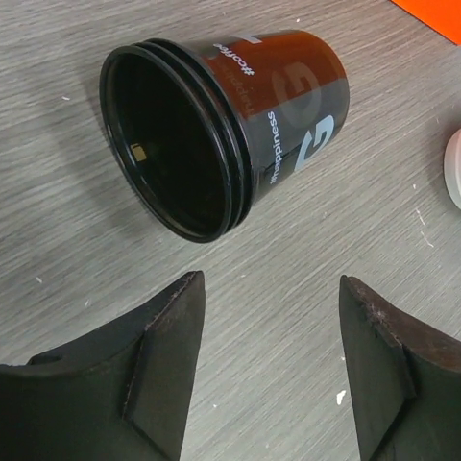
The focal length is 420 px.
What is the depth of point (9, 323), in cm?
19.0
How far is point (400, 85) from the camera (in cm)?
32.3
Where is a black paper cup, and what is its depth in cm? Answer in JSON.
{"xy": [225, 108], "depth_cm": 15.3}
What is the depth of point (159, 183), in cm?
20.5
